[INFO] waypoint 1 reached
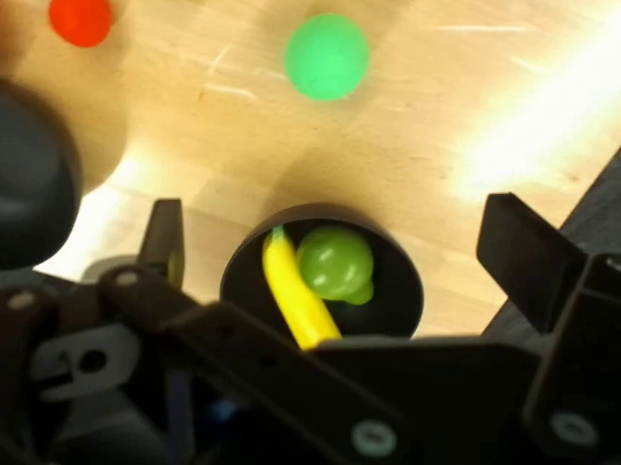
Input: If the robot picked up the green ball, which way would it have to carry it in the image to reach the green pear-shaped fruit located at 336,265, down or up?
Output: down
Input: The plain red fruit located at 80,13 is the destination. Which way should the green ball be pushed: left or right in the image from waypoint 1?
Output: left
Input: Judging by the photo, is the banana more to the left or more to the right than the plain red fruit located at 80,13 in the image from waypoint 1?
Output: right
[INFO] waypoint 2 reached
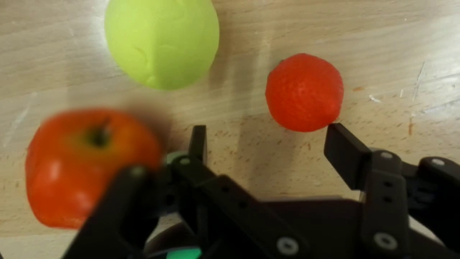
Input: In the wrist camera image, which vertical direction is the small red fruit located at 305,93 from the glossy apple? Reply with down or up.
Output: up
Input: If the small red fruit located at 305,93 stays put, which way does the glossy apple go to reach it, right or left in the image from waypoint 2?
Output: right
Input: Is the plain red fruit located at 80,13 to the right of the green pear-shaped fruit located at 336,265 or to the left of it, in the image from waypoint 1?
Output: left
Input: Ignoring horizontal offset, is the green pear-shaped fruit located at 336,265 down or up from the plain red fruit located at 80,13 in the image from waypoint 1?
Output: down
